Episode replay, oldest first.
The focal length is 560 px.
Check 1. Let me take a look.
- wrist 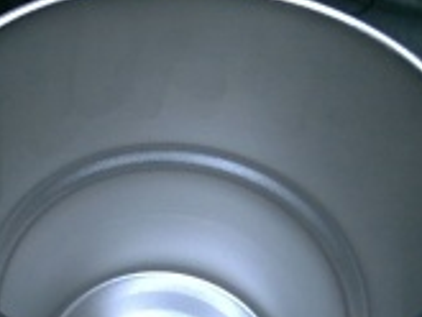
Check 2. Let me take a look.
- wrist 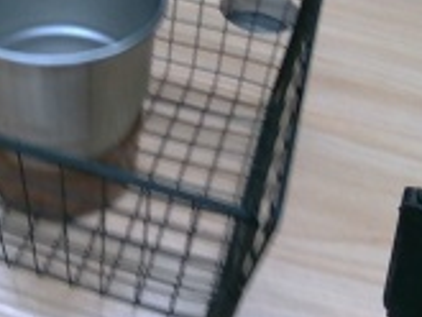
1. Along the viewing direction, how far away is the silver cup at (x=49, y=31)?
9.4 inches
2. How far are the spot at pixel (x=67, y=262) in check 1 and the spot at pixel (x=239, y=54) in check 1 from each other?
2.2 inches
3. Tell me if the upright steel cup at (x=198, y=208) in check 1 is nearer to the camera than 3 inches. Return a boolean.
false
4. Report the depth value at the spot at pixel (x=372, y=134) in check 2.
11.6 inches
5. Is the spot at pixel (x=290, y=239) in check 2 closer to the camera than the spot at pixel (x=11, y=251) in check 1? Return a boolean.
false
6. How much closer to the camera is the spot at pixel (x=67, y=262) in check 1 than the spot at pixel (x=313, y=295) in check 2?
4.3 inches
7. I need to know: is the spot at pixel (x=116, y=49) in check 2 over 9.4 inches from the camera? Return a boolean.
false
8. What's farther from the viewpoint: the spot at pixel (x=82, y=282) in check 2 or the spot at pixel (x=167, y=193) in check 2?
the spot at pixel (x=82, y=282) in check 2
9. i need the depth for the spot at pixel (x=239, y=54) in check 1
4.1 inches
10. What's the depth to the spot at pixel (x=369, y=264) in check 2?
9.4 inches
